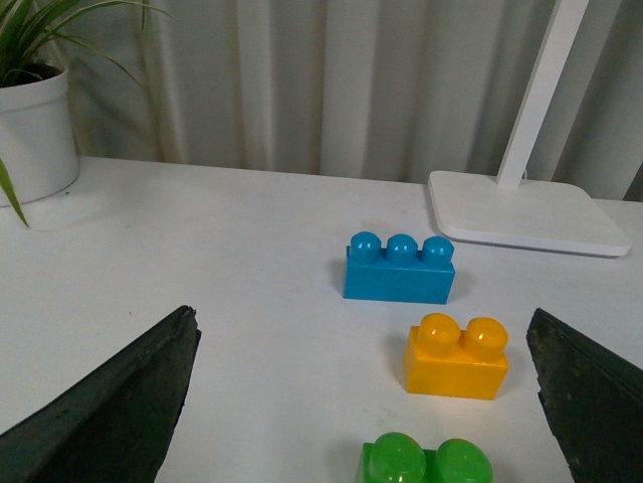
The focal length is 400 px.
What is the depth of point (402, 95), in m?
0.60
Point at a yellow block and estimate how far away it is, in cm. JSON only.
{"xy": [449, 361], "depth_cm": 26.8}
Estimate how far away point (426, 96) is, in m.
0.59
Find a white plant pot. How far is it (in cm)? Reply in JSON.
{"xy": [38, 156], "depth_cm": 46.8}
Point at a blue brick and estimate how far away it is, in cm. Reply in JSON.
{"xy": [398, 272], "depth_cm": 35.1}
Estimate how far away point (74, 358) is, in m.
0.31
